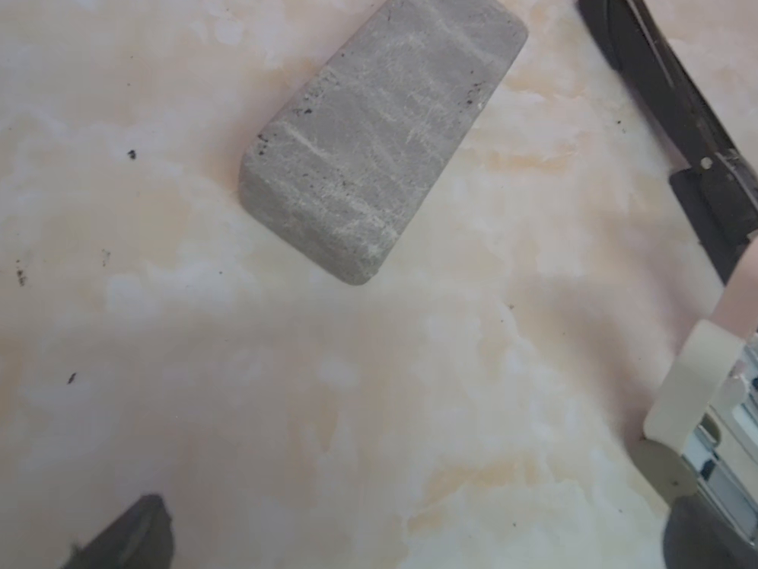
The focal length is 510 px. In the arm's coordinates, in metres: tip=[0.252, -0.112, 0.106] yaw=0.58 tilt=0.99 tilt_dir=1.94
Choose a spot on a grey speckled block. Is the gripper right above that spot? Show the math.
Grey speckled block: pixel (380, 116)
Where the gripper would land: (319, 530)
Gap right in the picture ≈ 0.009 m
Gap up in the picture ≈ 0.141 m
Picture right, in the arm's axes = (cos(yaw), sin(yaw)) = (cos(0.58), sin(0.58)) = (0.836, 0.548)
Picture up, in the arm's axes = (-sin(yaw), cos(yaw)) = (-0.548, 0.836)
Move = gap right × picture right + gap up × picture up = 0.009 × (0.836, 0.548) + 0.141 × (-0.548, 0.836) = (-0.070, 0.123) m
Goal = tip + move = (0.252, -0.112) + (-0.070, 0.123) = (0.182, 0.011) m
Length of the move = √((-0.070)² + 0.123²) = 0.142 m
Lined up (within 0.02 m)? 0.142 ≥ 0.02, so no
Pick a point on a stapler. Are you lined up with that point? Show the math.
Stapler: pixel (673, 86)
Where the gripper would land: (319, 530)
Gap right in the picture ≈ 0.185 m
Gap up in the picture ≈ 0.210 m
Picture right, in the arm's axes = (cos(yaw), sin(yaw)) = (cos(0.58), sin(0.58)) = (0.836, 0.548)
Picture up, in the arm's axes = (-sin(yaw), cos(yaw)) = (-0.548, 0.836)
Move = gap right × picture right + gap up × picture up = 0.185 × (0.836, 0.548) + 0.210 × (-0.548, 0.836) = (0.040, 0.277) m
Goal = tip + move = (0.252, -0.112) + (0.040, 0.277) = (0.292, 0.165) m
Length of the move = √(0.040² + 0.277²) = 0.280 m
Lined up (within 0.02 m)? 0.280 ≥ 0.02, so no
